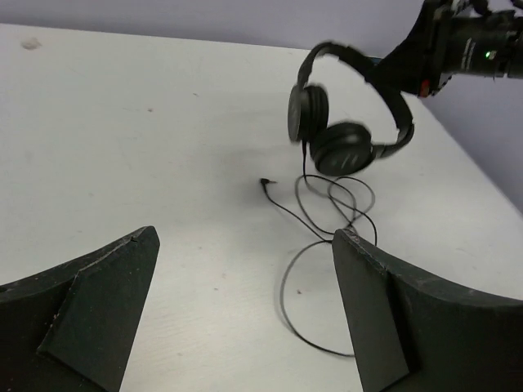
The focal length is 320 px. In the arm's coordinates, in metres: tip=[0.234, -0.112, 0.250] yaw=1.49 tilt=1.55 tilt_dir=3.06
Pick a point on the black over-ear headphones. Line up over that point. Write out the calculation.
Black over-ear headphones: pixel (346, 148)
Spot straight below the gripper: (171, 350)
Gap right in the image ~ 0.127 m
Gap up in the image ~ 0.169 m
Image right, in the arm's axes = (cos(yaw), sin(yaw)) = (cos(1.49), sin(1.49)) = (0.081, 0.997)
Image up, in the arm's axes = (-sin(yaw), cos(yaw)) = (-0.997, 0.081)
Move = gap right * image right + gap up * image up = 0.127 * (0.081, 0.997) + 0.169 * (-0.997, 0.081) = (-0.158, 0.140) m
Target = tip + move = (0.234, -0.112) + (-0.158, 0.140) = (0.076, 0.028) m
Length of the move = sqrt((-0.158)**2 + 0.140**2) = 0.211 m
Lined up to begin with (within 0.02 m)? 0.211 >= 0.02, so no
